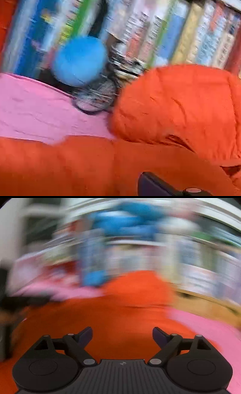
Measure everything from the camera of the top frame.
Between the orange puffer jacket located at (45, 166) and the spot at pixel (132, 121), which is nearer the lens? orange puffer jacket located at (45, 166)
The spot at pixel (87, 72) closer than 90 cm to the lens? Yes
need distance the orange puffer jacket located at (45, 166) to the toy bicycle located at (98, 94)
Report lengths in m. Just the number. 0.215
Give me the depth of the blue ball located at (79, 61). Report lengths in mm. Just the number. 366
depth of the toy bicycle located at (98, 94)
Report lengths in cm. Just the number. 39.8
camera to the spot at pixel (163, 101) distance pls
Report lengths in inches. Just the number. 14.8
